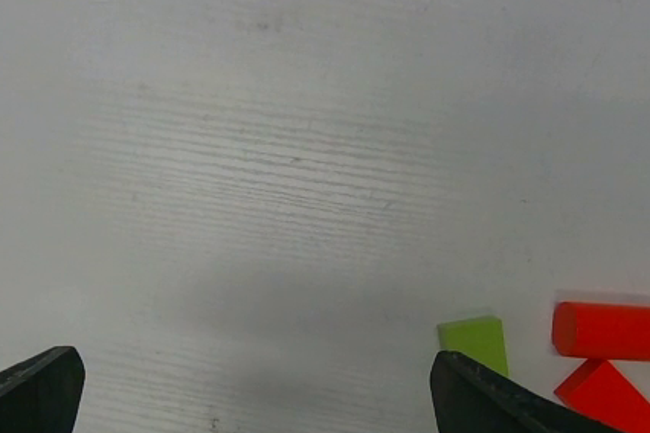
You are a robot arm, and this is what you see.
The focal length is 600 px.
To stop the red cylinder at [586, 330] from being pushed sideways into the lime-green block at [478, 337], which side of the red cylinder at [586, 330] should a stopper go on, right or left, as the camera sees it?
left

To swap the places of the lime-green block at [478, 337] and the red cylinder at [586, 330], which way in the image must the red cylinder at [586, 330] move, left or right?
left

